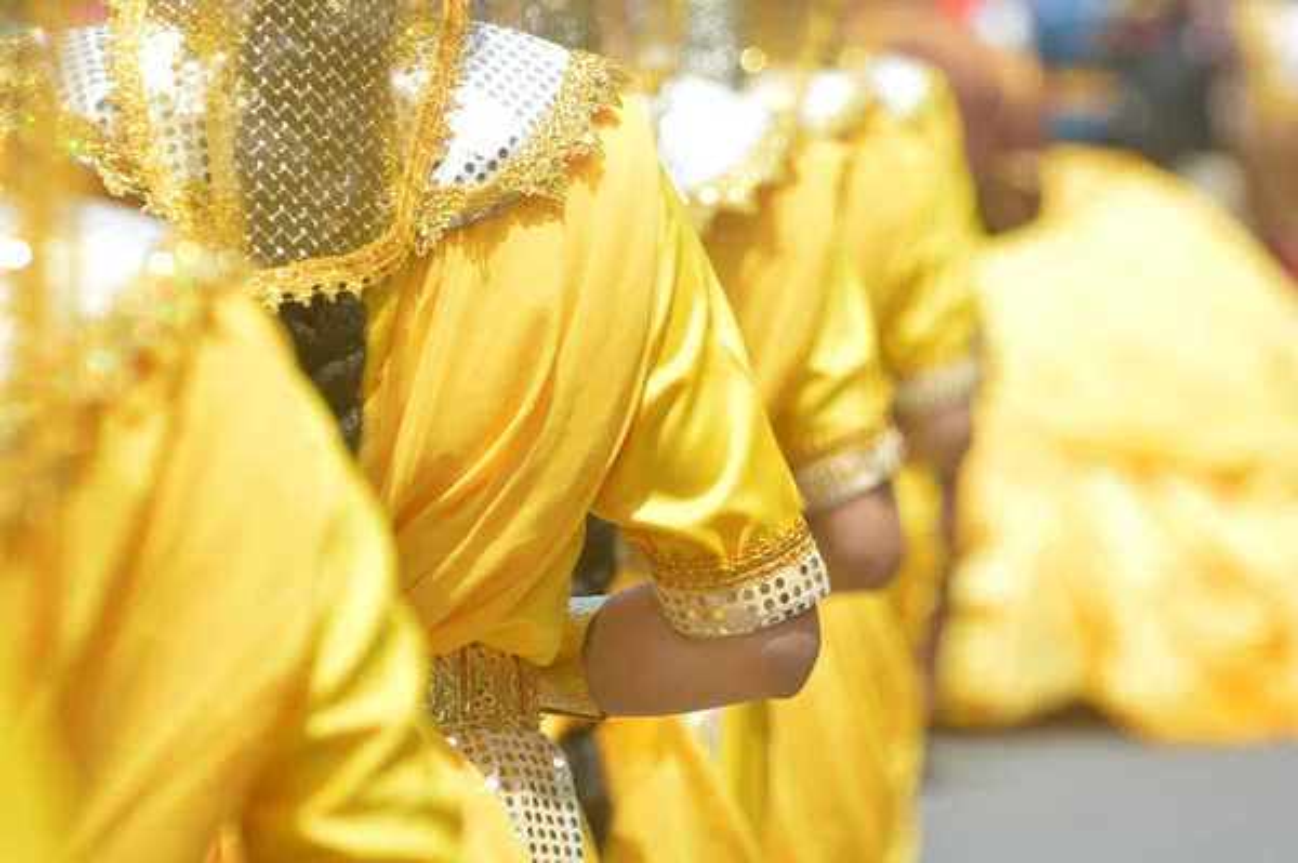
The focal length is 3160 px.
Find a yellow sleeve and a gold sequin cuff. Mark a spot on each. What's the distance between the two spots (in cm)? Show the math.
Yellow sleeve: pixel (706, 463), depth ≈ 190.9 cm
Gold sequin cuff: pixel (743, 587), depth ≈ 196.1 cm
Difference in the image plane ≈ 8.1 cm
Depth difference = 196.1 − 190.9 = 5.2 cm
Straight-line distance = √(difference in the image plane² + depth difference²) = √(8.1² + 5.2²) = 9.6 cm
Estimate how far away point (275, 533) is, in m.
1.515
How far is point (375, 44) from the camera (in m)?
1.879
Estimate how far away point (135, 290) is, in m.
1.523
